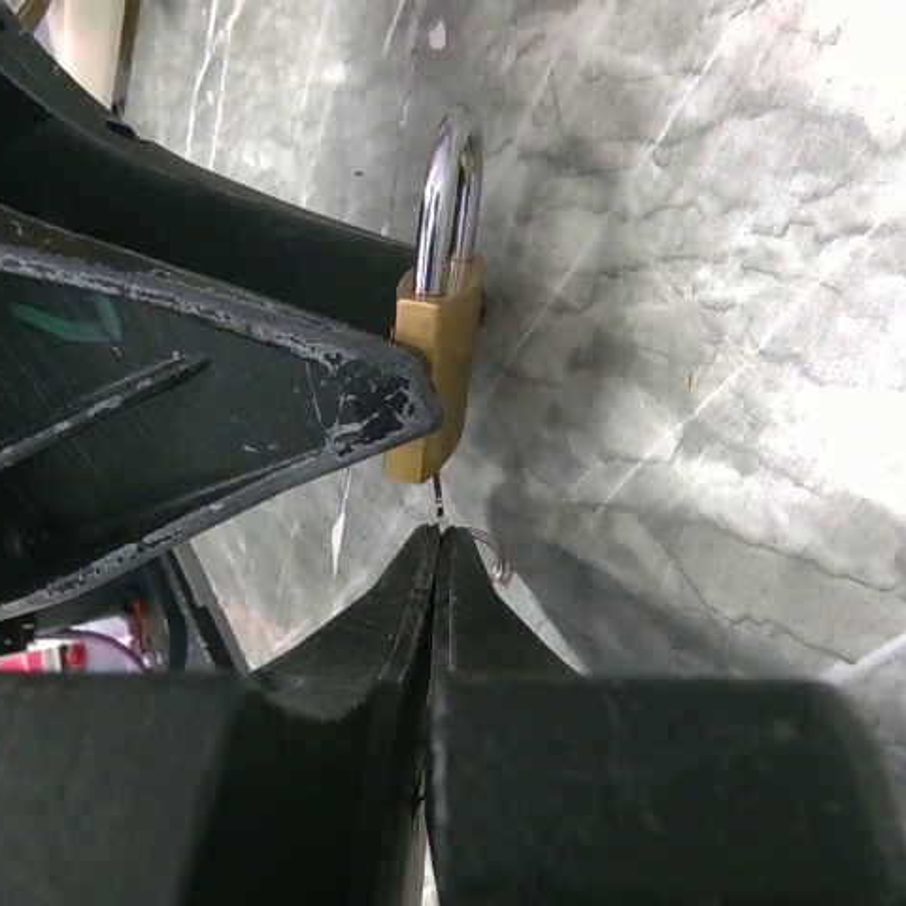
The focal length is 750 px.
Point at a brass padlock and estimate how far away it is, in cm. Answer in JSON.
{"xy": [442, 291], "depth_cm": 11.3}
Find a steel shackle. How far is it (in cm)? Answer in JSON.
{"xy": [450, 202], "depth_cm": 10.6}
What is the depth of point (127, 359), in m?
0.113
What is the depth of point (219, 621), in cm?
35.5
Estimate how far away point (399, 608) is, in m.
0.099
